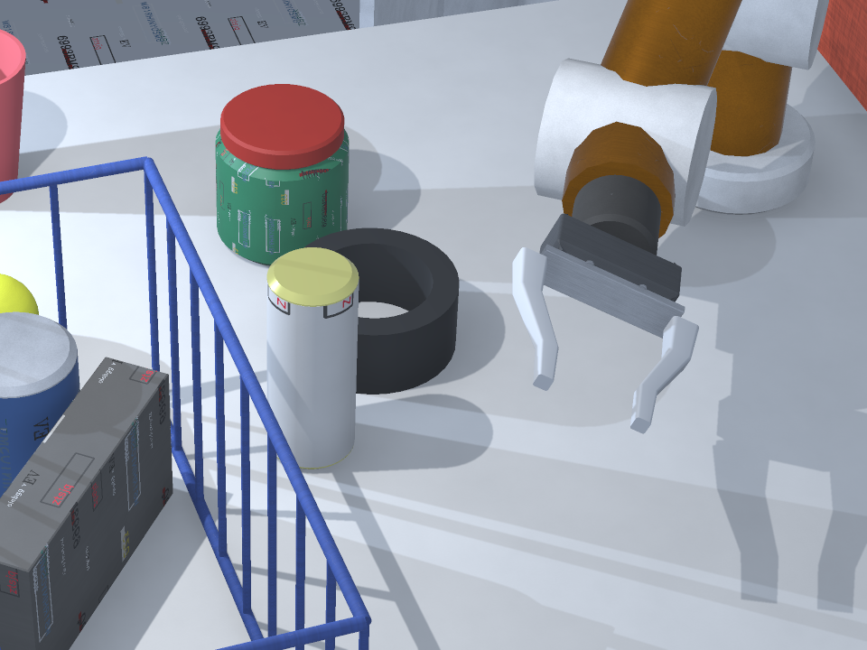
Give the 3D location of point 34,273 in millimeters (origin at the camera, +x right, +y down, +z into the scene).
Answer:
(-262, -34, 1631)

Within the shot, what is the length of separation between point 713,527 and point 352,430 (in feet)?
0.732

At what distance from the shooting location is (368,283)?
1.612 metres

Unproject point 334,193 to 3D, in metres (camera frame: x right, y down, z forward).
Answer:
(-0.065, -0.086, 1.624)

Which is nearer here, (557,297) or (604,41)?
(557,297)

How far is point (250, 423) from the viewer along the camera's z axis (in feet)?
5.003

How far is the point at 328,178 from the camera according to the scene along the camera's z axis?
1610 mm

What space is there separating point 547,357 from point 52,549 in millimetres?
285

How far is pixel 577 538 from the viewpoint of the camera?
4.784ft

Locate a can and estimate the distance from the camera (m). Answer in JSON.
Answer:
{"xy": [313, 353], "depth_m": 1.432}

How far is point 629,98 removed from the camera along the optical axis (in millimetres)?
1505

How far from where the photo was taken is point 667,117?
1.497 meters

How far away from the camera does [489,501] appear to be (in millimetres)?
1480

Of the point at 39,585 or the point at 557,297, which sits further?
the point at 557,297

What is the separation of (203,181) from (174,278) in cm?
31.8

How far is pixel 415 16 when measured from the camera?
2706mm

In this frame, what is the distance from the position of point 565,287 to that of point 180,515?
26.4cm

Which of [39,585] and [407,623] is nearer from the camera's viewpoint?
[39,585]
